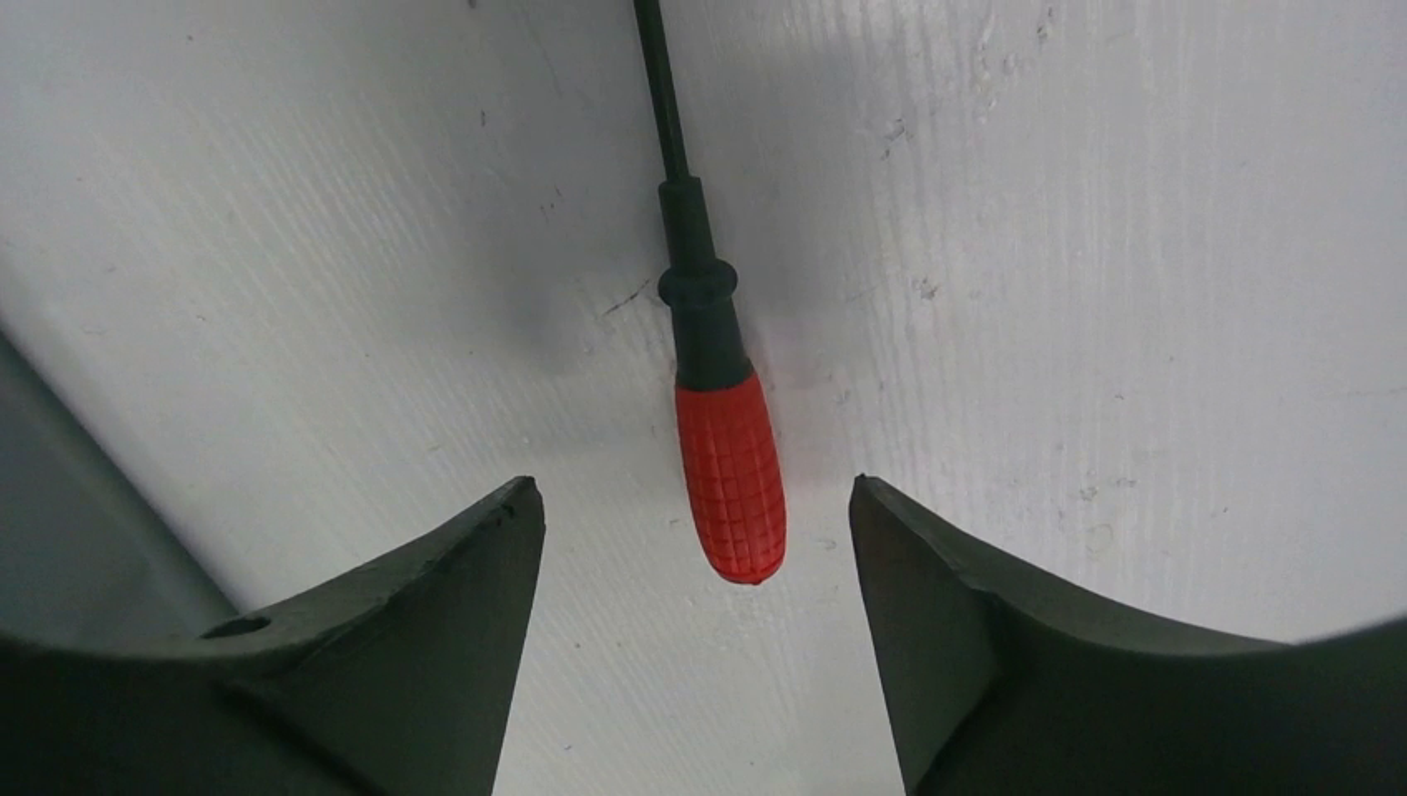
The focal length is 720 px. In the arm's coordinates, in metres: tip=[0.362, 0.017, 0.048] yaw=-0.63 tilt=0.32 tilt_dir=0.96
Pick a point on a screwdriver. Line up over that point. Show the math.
Screwdriver: at (727, 465)
Spot straight below the gripper: (694, 458)
Gap right in the picture ≈ 0.008 m
Gap up in the picture ≈ -0.001 m
Picture right, in the arm's axes = (cos(yaw), sin(yaw)) = (cos(-0.63), sin(-0.63)) = (0.808, -0.589)
Picture up, in the arm's axes = (-sin(yaw), cos(yaw)) = (0.589, 0.808)
Move = gap right × picture right + gap up × picture up = 0.008 × (0.808, -0.589) + (-0.001) × (0.589, 0.808) = (0.006, -0.006) m
Goal = tip + move = (0.362, 0.017) + (0.006, -0.006) = (0.368, 0.011) m
Distance to move = √(0.006² + (-0.006)²) = 0.008 m
Lined up to begin with (within 0.02 m)? 0.008 < 0.02, so yes
